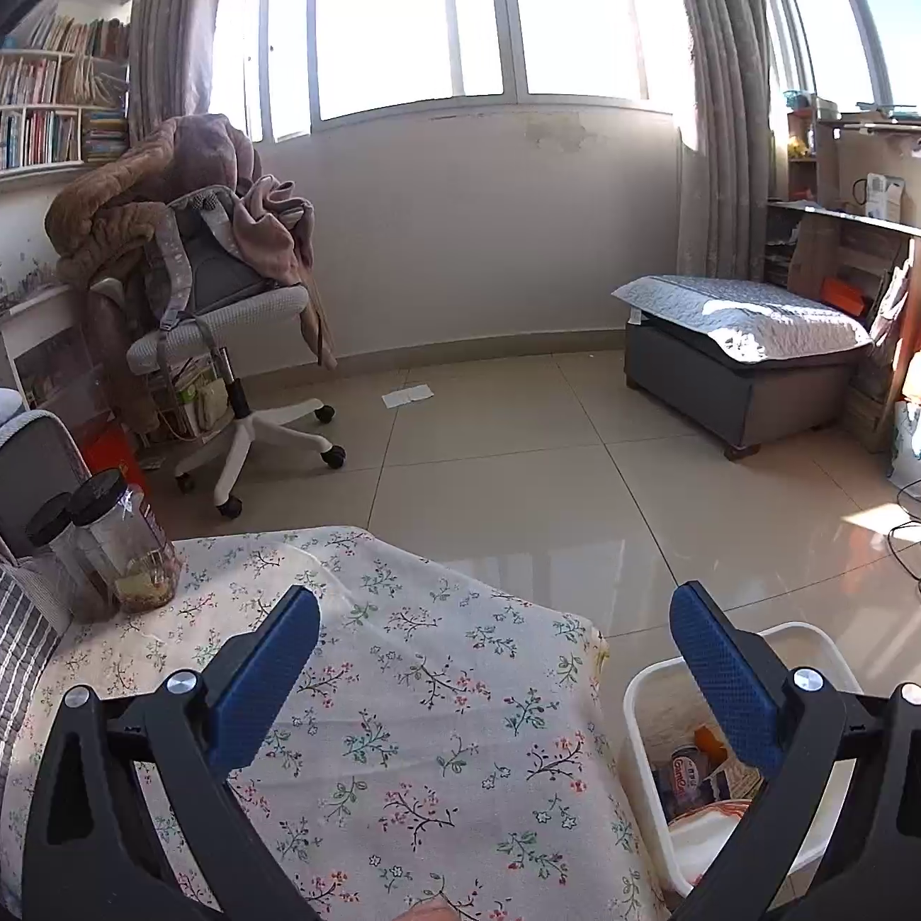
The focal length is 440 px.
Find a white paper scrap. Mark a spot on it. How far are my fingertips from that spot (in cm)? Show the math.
Where the fingertips would meet: at (494, 583), depth ≈ 13.1 cm
White paper scrap: at (411, 394), depth ≈ 150.4 cm
Forward = object depth − fingertip depth = 150.4 − 13.1 = 137.3 cm
Right of the fingertips ≈ -29.4 cm
Down from the fingertips ≈ -29.7 cm
Total distance = √(forward² + right² + down²) = √(137.3² + (-29.4)² + (-29.7)²) = 143.5 cm
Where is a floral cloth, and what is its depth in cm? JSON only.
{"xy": [434, 753], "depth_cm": 27.3}
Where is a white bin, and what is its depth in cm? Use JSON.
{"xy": [663, 705], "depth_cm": 35.0}
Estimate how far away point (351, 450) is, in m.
1.22
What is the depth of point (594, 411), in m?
1.29
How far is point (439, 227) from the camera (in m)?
1.48
